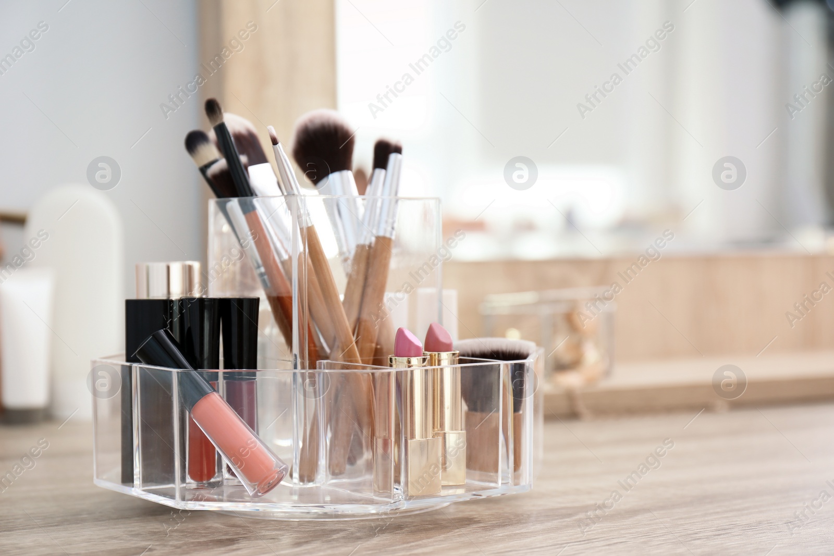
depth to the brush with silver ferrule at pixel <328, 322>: 50.8 centimeters
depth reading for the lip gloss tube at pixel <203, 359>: 50.8 centimeters
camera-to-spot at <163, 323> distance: 51.6 centimeters
